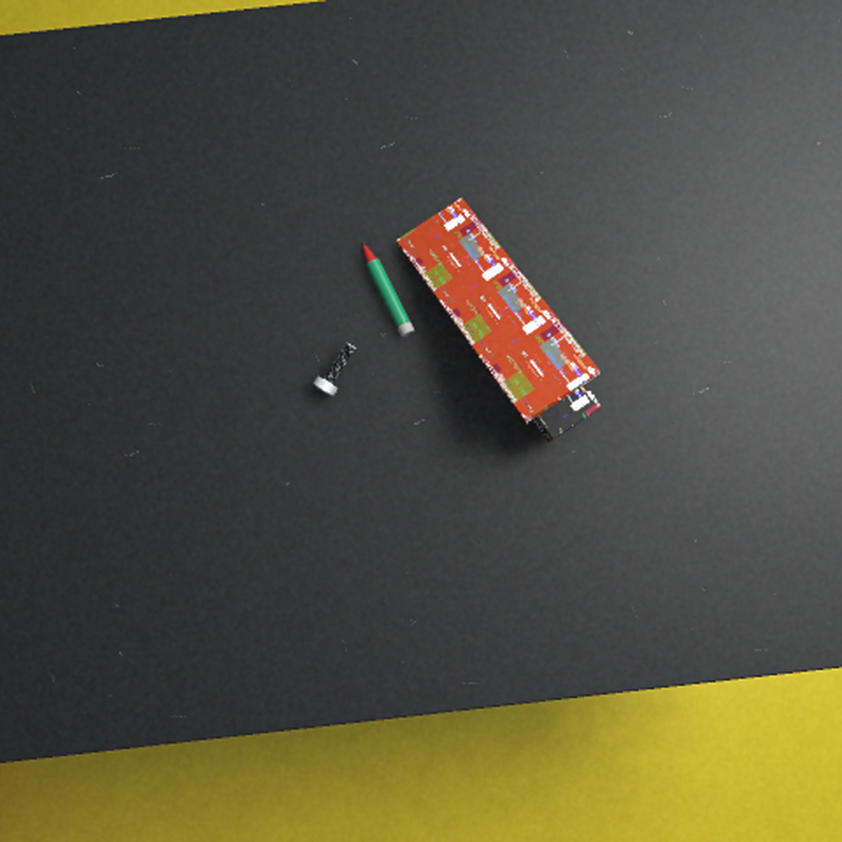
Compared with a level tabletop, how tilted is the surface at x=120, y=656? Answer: approx. 0 degrees
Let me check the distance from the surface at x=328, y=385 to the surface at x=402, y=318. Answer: approx. 9.6 cm
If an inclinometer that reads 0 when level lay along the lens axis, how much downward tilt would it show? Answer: approx. 83 degrees
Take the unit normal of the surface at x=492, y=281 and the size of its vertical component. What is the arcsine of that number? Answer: approx. 68 degrees
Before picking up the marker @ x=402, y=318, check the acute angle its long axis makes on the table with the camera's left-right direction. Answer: approx. 64 degrees
